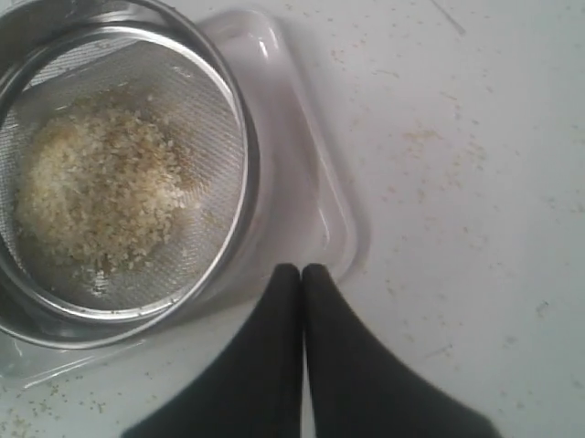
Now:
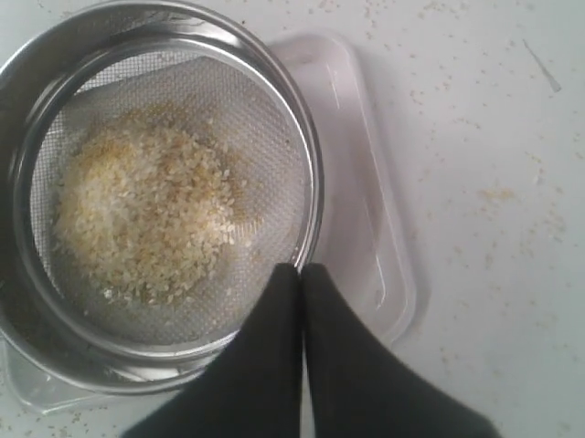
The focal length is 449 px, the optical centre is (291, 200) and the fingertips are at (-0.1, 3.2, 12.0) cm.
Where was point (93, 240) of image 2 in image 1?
[50, 217]
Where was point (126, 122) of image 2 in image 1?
[72, 108]
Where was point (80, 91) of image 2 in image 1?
[29, 87]
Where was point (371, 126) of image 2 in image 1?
[299, 87]
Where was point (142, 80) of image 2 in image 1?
[84, 70]
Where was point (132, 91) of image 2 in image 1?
[77, 81]
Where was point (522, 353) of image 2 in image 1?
[461, 276]
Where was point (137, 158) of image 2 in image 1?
[83, 136]
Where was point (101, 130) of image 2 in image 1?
[51, 118]
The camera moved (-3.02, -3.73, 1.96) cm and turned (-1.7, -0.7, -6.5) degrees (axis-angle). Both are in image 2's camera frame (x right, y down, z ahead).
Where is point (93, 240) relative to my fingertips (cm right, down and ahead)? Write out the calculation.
Same point in image 1: (50, 217)
Lens distortion: small
With the camera's turn undone = (50, 217) rotated by (1.7, 0.7, 6.5) degrees = (57, 177)
Parallax in y = 177 - 240 = -63 px
Pixels from centre = 177 - 200 = -23 px
Depth = (focal length * move down - pixels from centre * move ahead) / parallax = (449 * (-3.73) - (-23) * 1.96) / (-63) = (-1674.77 - (-45.08)) / (-63) = -1629.69 / (-63) = 25.9 cm
Right of the camera ≈ -11.3 cm
Down from the camera ≈ 2.2 cm
From the fingertips = (right, down, depth) - fingertips = (-11.3, 2.2, 25.9) - (-0.1, 3.2, 12.0) = (-11.2, -1.0, 13.9) cm
Between the fingers? no
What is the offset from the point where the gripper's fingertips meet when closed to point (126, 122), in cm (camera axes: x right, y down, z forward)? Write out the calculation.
Same point in image 1: (72, 108)
Lens distortion: small
With the camera's turn undone = (72, 108) rotated by (1.7, 0.7, 6.5) degrees = (90, 71)
Parallax in y = 71 - 122 = -51 px
Pixels from centre = 71 - 200 = -129 px
Depth = (focal length * move down - pixels from centre * move ahead) / parallax = (449 * (-3.73) - (-129) * 1.96) / (-51) = (-1674.77 - (-252.84)) / (-51) = -1421.93 / (-51) = 27.9 cm
Right of the camera = (x - centre x) * depth / focal length = (126 - 291) * 27.9 / 449 = -10.3 cm
Down from the camera = (y - centre y) * depth / focal length = (122 - 200) * 27.9 / 449 = -4.8 cm
From the fingertips = (right, down, depth) - fingertips = (-10.3, -4.8, 27.9) - (-0.1, 3.2, 12.0) = (-10.2, -8.0, 15.9) cm
Between the fingers? no
